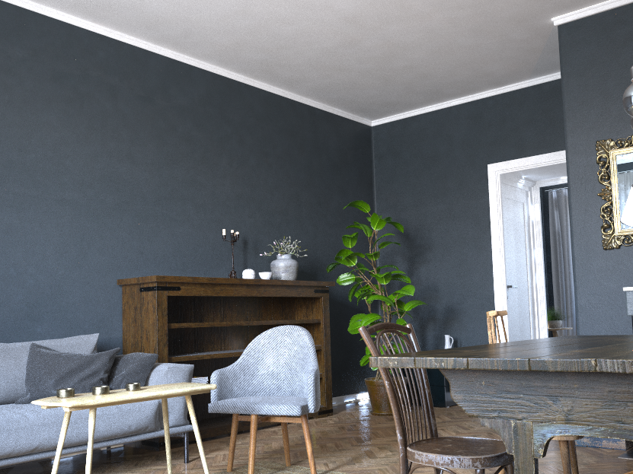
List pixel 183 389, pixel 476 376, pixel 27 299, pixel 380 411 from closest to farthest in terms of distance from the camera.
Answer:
1. pixel 476 376
2. pixel 183 389
3. pixel 27 299
4. pixel 380 411

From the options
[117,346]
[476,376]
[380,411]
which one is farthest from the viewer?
[380,411]

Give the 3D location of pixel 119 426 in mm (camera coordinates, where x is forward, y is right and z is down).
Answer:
(3629, -1069, 1027)

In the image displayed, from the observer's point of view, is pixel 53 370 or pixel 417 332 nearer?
pixel 53 370

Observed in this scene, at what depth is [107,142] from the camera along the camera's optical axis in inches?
193

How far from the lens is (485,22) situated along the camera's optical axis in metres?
5.07

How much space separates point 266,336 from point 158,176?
188 centimetres

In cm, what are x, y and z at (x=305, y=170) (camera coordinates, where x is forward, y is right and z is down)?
(655, -11, -64)

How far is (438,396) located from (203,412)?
2.19 meters

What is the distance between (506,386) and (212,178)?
13.6 feet

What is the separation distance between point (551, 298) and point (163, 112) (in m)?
7.72

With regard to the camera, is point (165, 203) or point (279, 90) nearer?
point (165, 203)

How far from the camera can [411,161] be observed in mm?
7129

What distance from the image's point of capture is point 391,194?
7.26m

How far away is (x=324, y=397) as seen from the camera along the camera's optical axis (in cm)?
580

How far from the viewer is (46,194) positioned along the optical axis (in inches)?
177

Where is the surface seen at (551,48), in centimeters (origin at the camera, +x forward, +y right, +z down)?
(560, 193, -155)

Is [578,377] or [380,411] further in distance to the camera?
[380,411]

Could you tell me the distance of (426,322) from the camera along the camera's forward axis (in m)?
6.86

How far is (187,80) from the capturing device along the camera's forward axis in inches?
218

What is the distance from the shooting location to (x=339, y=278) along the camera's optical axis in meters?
6.21

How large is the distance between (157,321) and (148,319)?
102 millimetres

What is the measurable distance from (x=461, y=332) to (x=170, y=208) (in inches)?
123
